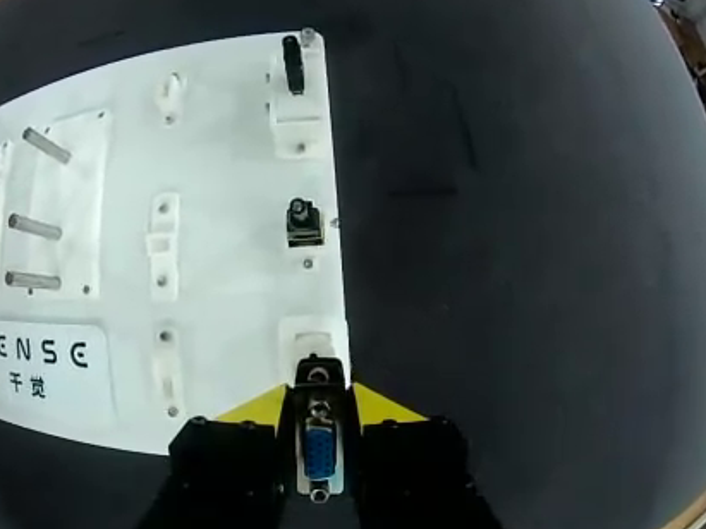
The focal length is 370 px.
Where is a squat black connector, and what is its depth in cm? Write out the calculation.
Location: (301, 222)
Endpoints: (304, 200), (304, 246)
Size in pixels = 246 - 200 = 46 px
True size ≈ 2.1 cm
Distance = focal length · true size / size in pixels = 370 · 2.1 / 46 = 16.9 cm
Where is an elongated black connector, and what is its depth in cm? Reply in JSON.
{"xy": [291, 67], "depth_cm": 15.2}
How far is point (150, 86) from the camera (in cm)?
19.3
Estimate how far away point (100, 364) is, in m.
0.17
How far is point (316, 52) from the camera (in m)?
0.20
